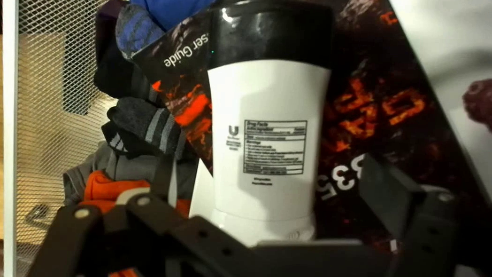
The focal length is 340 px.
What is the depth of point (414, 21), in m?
0.195
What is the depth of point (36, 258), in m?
0.089
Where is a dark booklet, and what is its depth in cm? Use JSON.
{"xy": [364, 102], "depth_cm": 20.8}
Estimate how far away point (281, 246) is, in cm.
9.7
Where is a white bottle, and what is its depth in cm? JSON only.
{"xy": [267, 106], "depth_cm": 18.8}
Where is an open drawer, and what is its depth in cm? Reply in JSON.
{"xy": [10, 111], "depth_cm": 32.4}
